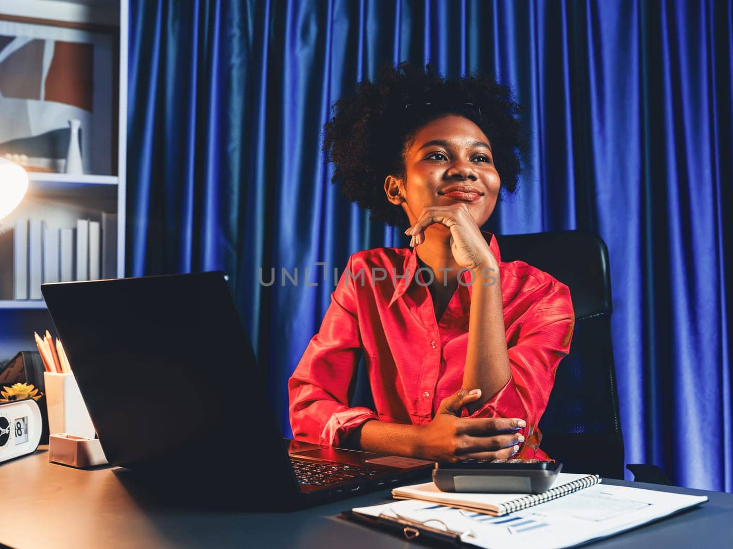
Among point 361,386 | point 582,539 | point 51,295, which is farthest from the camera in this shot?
point 361,386

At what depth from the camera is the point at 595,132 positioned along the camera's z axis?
2101mm

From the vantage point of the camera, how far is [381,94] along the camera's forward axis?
5.54 feet

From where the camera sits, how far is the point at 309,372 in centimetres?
139

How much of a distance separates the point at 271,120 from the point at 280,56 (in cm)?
20

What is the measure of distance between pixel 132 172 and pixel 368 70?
82 centimetres

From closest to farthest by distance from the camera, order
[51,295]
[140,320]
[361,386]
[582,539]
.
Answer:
[582,539], [140,320], [51,295], [361,386]

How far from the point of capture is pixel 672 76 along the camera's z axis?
2.12 metres

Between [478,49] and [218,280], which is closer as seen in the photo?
[218,280]

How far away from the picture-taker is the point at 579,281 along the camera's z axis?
1452 millimetres

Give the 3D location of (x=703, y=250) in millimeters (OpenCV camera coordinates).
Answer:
(1076, -77, 2055)

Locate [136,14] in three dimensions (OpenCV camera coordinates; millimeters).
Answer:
(-714, -808, 2024)

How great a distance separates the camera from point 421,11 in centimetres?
216

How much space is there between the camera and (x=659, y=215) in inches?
83.1

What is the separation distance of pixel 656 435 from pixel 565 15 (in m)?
1.40

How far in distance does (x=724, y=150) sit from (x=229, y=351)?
205 cm

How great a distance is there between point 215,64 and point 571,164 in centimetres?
118

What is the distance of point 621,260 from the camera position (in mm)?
2075

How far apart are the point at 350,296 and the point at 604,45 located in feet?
4.27

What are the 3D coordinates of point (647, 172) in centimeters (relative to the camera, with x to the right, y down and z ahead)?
(91, -33, 210)

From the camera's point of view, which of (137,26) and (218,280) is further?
(137,26)

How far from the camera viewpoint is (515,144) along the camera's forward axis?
5.80ft

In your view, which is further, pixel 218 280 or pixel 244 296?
pixel 244 296
